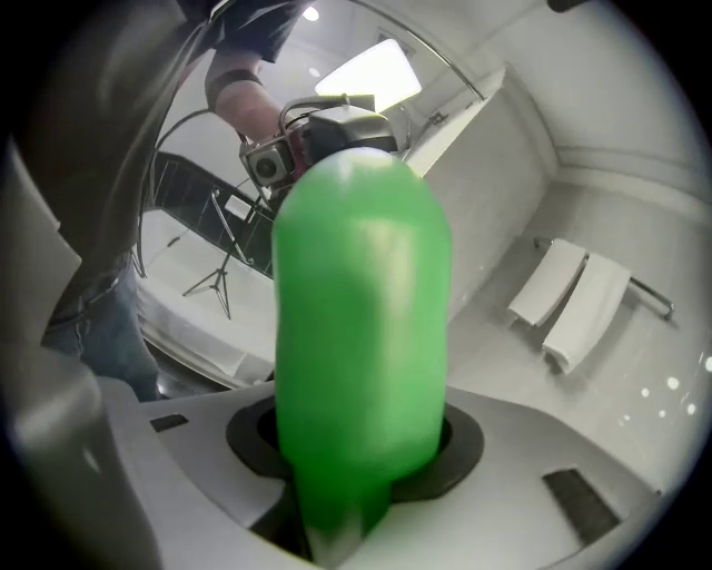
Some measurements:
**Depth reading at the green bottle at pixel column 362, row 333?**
5 cm

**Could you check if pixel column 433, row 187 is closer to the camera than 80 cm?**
yes

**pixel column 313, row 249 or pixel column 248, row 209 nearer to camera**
pixel column 313, row 249

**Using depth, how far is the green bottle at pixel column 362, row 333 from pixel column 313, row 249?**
3 cm

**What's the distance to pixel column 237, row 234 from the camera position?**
113 cm

